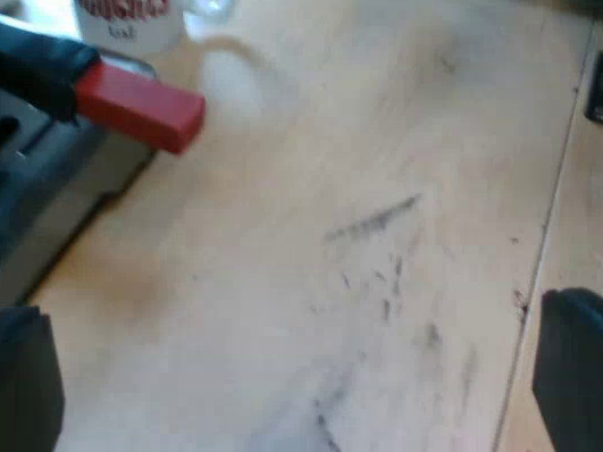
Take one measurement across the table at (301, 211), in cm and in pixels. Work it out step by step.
True size ≈ 24.0 cm
Opposite edges: (143, 174), (533, 267)
Size in pixels = √((533 - 143)² + (267 - 174)²) = 401 px
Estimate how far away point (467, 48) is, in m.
0.525
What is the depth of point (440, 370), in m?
0.356
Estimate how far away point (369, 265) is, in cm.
39.5
